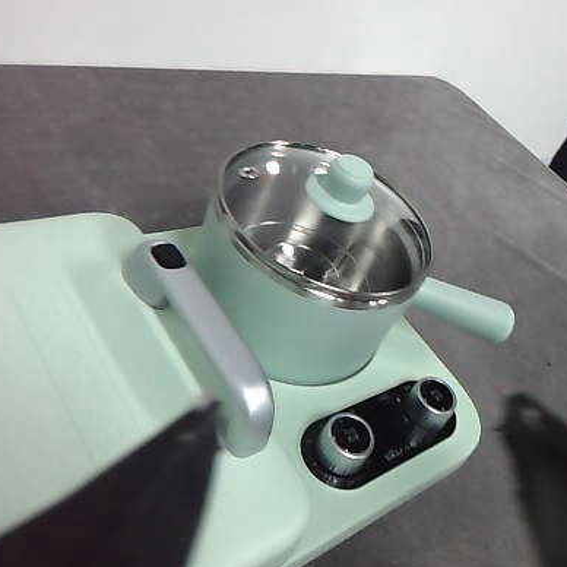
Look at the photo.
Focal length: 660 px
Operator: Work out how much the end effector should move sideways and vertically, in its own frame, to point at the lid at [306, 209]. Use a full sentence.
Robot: In the gripper's own frame, pointing the fingers straight at the lid at [306, 209] calls for a shift of 4.0 centimeters to the left and 5.1 centimeters down.
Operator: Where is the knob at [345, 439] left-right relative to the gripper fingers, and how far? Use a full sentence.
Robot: Compared with the fingertips, the knob at [345, 439] sits off to the side by 1.3 centimeters to the left.
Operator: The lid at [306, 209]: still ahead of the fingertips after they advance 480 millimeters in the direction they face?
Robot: no
